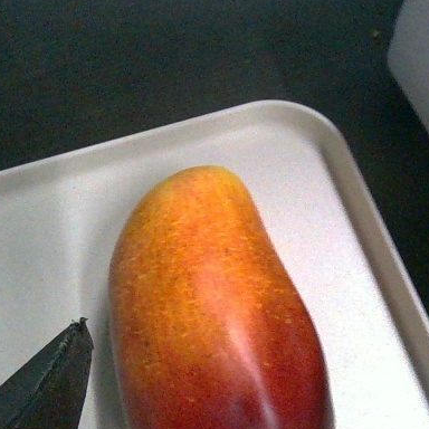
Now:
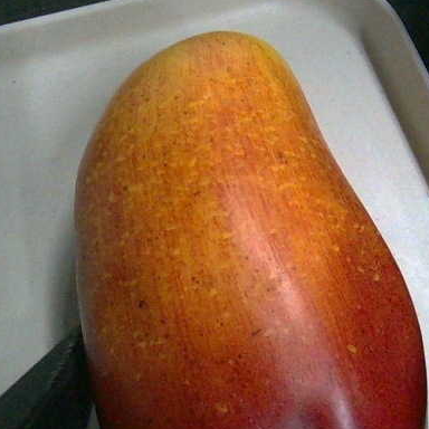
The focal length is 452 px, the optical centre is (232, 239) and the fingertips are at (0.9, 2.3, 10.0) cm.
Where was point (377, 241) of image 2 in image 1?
[292, 299]
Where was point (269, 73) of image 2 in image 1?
[224, 196]
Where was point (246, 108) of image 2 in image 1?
[206, 223]
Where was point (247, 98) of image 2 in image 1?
[207, 216]
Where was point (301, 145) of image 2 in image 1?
[241, 242]
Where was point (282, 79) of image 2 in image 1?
[233, 198]
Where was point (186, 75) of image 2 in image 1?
[171, 204]
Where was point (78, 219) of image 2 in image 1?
[110, 295]
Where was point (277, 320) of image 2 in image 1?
[220, 348]
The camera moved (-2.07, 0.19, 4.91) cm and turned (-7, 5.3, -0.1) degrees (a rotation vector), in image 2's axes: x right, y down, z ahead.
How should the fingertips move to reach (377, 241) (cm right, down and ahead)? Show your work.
Same point in image 1: (292, 299)
Lens distortion: small
With the camera's turn undone = (292, 299) rotated by (7, -5.3, 0.1) degrees = (249, 243)
Shift in x = 249 - 377 = -128 px
Pixels from centre = 249 - 232 = 17 px
Depth = (focal length * move right - pixels from centre * move ahead) / shift = (452 * (-2.07) - 17 * 4.91) / (-128) = (-935.64 - 83.47) / (-128) = -1019.11 / (-128) = 8.0 cm
Right of the camera = (x - centre x) * depth / focal length = (377 - 232) * 8.0 / 452 = 2.6 cm
Down from the camera = (y - centre y) * depth / focal length = (241 - 239) * 8.0 / 452 = 0.0 cm
From the fingertips = (right, down, depth) - fingertips = (2.6, 0.0, 8.0) - (0.9, 2.3, 10.0) = (1.7, -2.3, -2.0) cm
Between the fingers? no
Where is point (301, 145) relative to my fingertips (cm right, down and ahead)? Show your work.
Same point in image 1: (241, 242)
Lens distortion: small
With the camera's turn undone = (241, 242) rotated by (7, -5.3, 0.1) degrees = (199, 186)
Shift in x = 199 - 301 = -102 px
Pixels from centre = 199 - 232 = -33 px
Depth = (focal length * move right - pixels from centre * move ahead) / shift = (452 * (-2.07) - (-33) * 4.91) / (-102) = (-935.64 - (-162.03)) / (-102) = -773.61 / (-102) = 7.6 cm
Right of the camera = (x - centre x) * depth / focal length = (301 - 232) * 7.6 / 452 = 1.2 cm
Down from the camera = (y - centre y) * depth / focal length = (145 - 239) * 7.6 / 452 = -1.6 cm
From the fingertips = (right, down, depth) - fingertips = (1.2, -1.6, 7.6) - (0.9, 2.3, 10.0) = (0.3, -3.9, -2.4) cm
Between the fingers? no
